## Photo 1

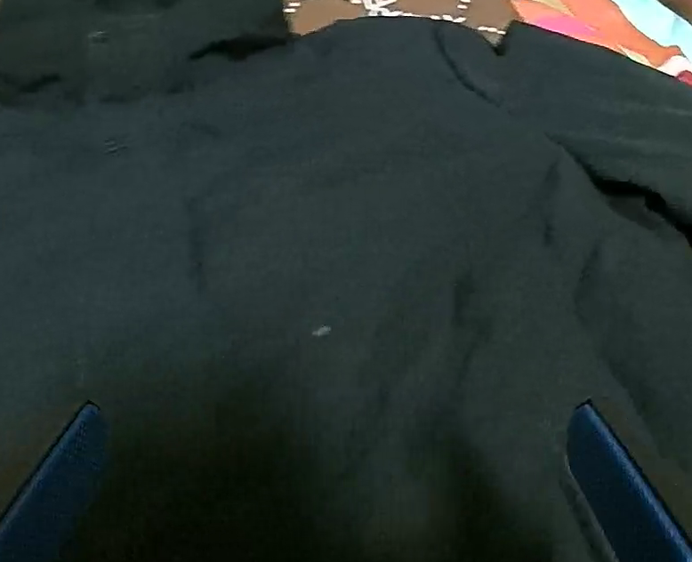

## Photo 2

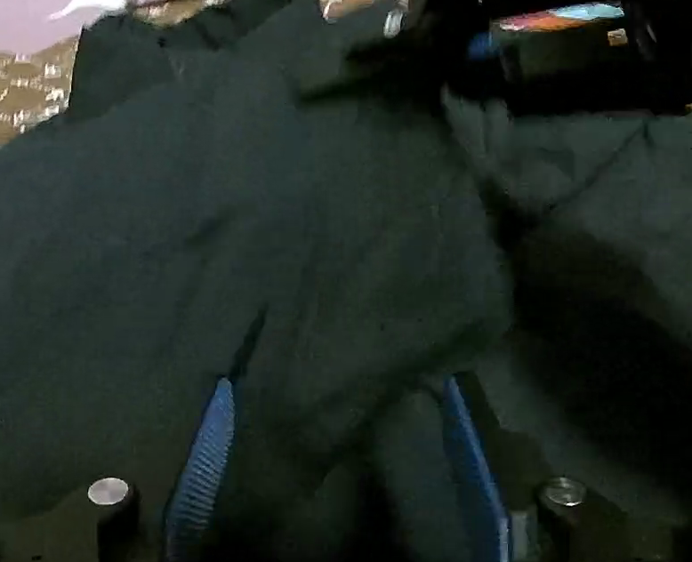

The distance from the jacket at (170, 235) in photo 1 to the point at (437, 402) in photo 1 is fourteen centimetres.
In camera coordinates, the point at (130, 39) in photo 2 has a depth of thirty-three centimetres.
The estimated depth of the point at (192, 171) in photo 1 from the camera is twenty-six centimetres.
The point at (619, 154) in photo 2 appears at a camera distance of twenty-seven centimetres.
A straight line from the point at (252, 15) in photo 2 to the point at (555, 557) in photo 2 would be forty-three centimetres long.
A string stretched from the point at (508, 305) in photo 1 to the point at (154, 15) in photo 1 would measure twenty-eight centimetres.
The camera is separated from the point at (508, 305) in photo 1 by twenty centimetres.
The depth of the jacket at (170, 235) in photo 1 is twenty-three centimetres.
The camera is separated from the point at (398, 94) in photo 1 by twenty-nine centimetres.
